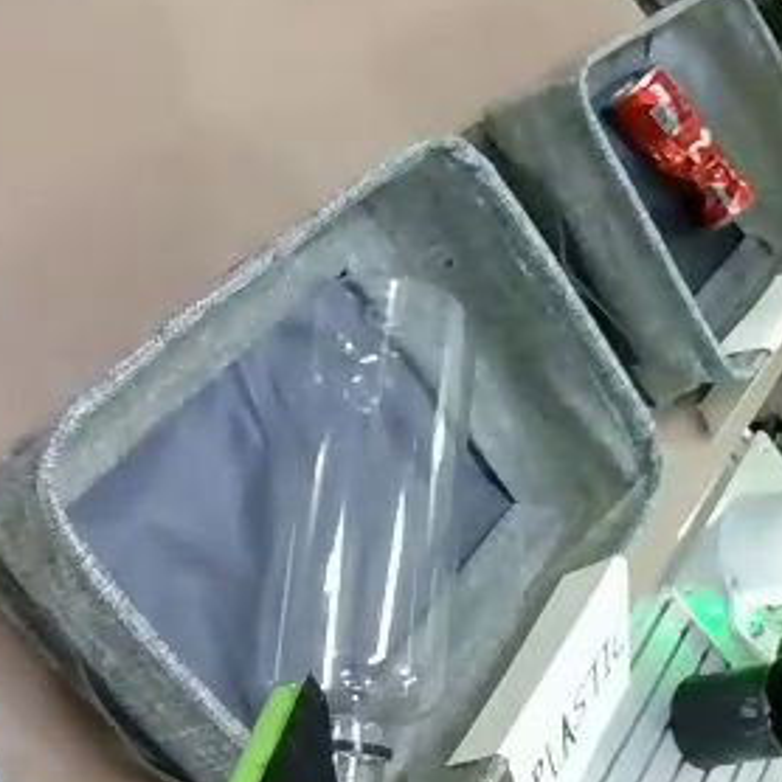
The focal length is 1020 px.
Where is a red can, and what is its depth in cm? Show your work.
Location: (679, 144)
Edges: (628, 87), (738, 212)
Size in the image = sqrt((738 - 628)^2 + (212 - 87)^2) = 167 px
Actual size: about 12.7 cm
Depth = focal length * actual size / size in the image = 1020 * 12.7 / 167 = 77.6 cm
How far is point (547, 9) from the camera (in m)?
0.748
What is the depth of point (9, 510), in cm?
32.3
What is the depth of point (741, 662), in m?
0.873
